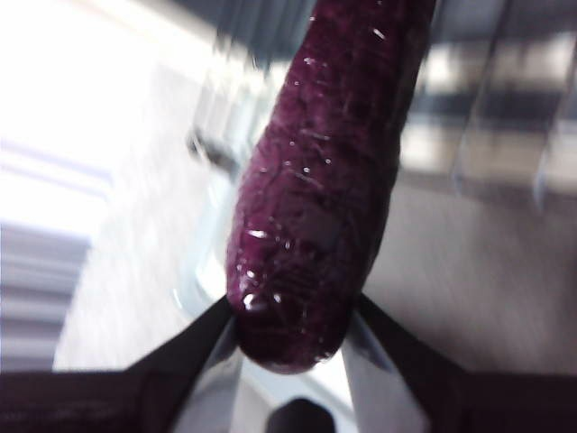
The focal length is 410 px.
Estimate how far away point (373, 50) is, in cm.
11.0
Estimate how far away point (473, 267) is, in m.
0.192
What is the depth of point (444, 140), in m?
0.217
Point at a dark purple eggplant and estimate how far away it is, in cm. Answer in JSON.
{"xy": [317, 182], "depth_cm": 10.3}
